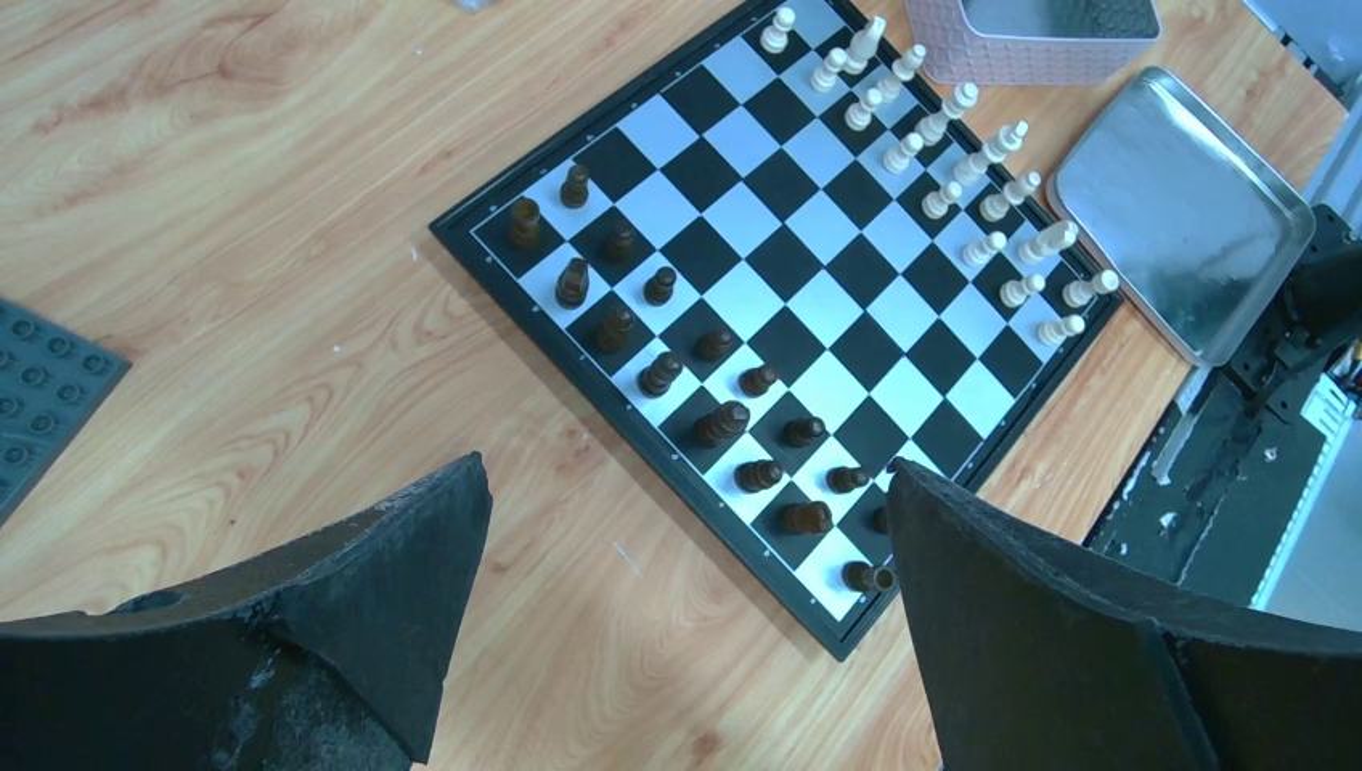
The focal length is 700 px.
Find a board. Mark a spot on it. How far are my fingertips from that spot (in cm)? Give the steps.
Where the fingertips would meet: at (686, 473), depth ≈ 14.9 cm
Board: at (763, 204), depth ≈ 41.3 cm
Forward = object depth - fingertip depth = 41.3 - 14.9 = 26.4 cm
Right of the fingertips ≈ 4.3 cm
Down from the fingertips ≈ -12.9 cm
Distance = sqrt(forward^2 + right^2 + down^2) = sqrt(26.4^2 + 4.3^2 + (-12.9)^2) = 29.7 cm
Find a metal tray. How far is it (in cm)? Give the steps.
Position in the image: (1189, 212)
Edge pixels: (1089, 129), (1269, 301)
Size in the image = sqrt((1269 - 1089)^2 + (301 - 129)^2) = 249 px
True size ≈ 19.1 cm
Depth = focal length * true size / size in the image = 700 * 19.1 / 249 = 53.7 cm
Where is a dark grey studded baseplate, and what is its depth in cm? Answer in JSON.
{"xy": [58, 373], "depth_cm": 31.4}
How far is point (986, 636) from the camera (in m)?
0.101
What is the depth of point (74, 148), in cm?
34.4
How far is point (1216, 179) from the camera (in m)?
0.542
